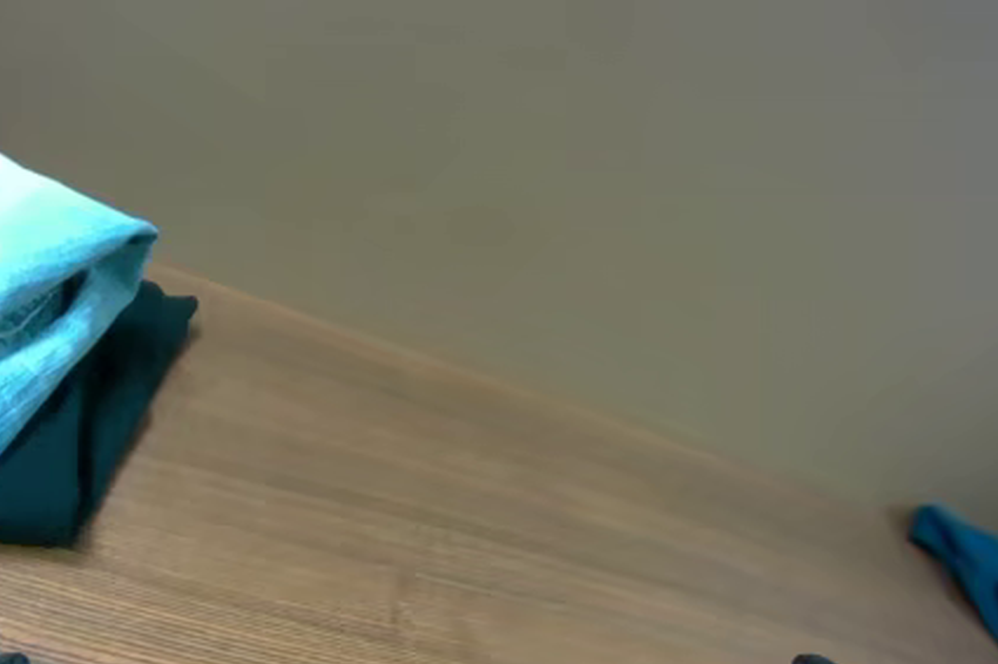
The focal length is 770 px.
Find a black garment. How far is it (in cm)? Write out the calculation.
Pixel: (66, 435)
Opposite edges: (45, 403), (119, 465)
Size in the image = sqrt((119 - 45)^2 + (465 - 403)^2) = 97 px
True size: about 4.5 cm
Depth = focal length * true size / size in the image = 770 * 4.5 / 97 = 35.7 cm
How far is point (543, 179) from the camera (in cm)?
56.5
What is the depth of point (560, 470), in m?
0.55
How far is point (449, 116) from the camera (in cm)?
54.0
